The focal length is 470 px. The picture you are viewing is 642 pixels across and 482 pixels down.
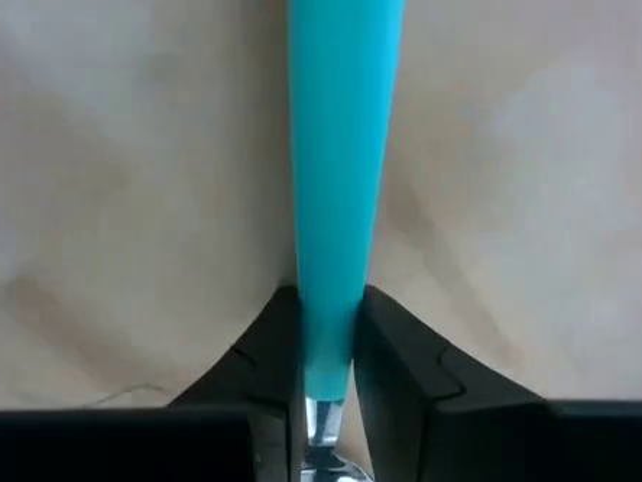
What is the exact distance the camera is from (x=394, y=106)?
94 mm

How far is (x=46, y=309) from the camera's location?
0.098 meters

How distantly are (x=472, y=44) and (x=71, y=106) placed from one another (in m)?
0.077

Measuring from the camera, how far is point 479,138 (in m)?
0.101

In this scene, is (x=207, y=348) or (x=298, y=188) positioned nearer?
(x=298, y=188)

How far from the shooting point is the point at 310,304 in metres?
0.091

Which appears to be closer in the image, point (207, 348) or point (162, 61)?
point (162, 61)

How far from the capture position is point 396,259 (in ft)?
0.358

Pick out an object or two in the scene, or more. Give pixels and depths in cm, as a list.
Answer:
- turquoise-handled metal spoon (340,149): 7.2 cm

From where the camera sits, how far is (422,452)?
69mm

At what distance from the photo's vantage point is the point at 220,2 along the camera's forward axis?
3.18 inches

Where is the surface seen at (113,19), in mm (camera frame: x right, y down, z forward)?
(-36, -38, 79)

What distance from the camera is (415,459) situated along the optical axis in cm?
7.2

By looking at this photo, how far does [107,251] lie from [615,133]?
0.368 ft

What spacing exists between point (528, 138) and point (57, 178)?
0.097 metres

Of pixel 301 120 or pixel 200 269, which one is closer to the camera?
pixel 301 120

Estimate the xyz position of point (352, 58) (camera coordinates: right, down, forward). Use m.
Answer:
(0.004, -0.025, 0.065)

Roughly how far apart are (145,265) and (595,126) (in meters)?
0.101
